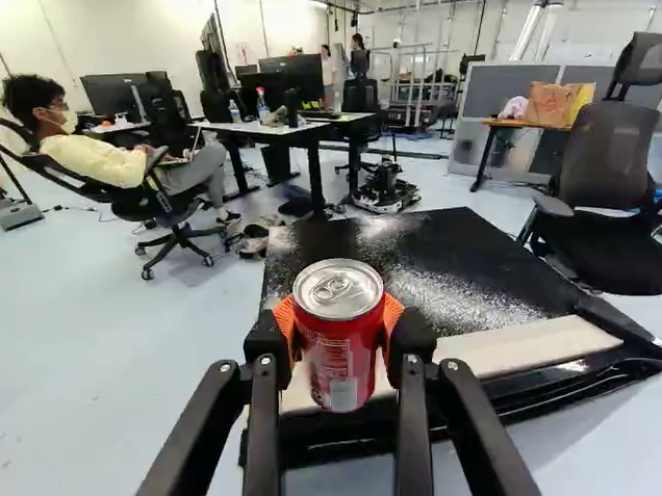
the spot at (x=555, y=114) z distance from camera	2.1 m.
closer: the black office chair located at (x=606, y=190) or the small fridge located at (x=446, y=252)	The small fridge.
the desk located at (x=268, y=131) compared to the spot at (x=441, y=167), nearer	The desk located at (x=268, y=131).
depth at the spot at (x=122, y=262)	1.9 m.
